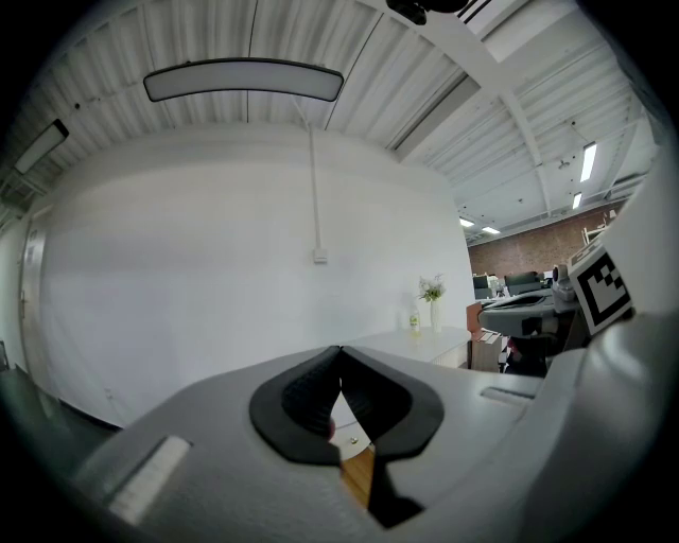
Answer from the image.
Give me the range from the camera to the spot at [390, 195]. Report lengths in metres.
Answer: approx. 1.388 metres
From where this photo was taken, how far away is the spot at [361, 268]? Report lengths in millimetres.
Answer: approx. 1147 millimetres
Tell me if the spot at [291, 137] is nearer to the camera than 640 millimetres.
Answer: no
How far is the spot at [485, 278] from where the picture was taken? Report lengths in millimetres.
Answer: approx. 3000 millimetres
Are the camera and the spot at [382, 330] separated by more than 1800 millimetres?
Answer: no
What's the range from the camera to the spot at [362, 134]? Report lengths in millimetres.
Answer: approx. 1364 millimetres
